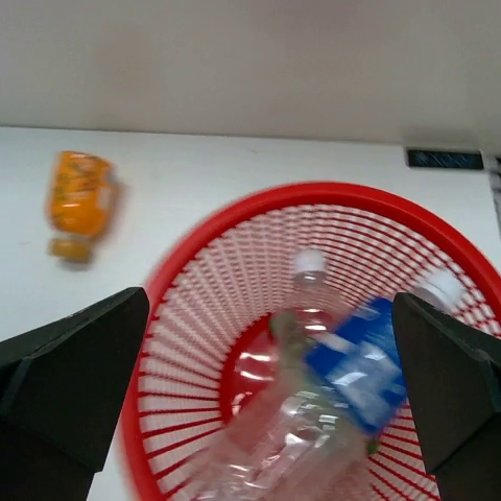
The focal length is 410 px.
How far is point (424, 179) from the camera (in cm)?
55.5
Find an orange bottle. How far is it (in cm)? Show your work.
Location: (81, 195)
Endpoints: (69, 260), (90, 155)
Apparent span = √((90 - 69)² + (260 - 155)²) = 107 px
Real span ≈ 12.2 cm
Distance from the camera = focal length · real span / apparent span = 410 · 12.2 / 107 = 46.7 cm
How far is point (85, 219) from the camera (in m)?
0.456
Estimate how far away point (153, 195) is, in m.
0.523
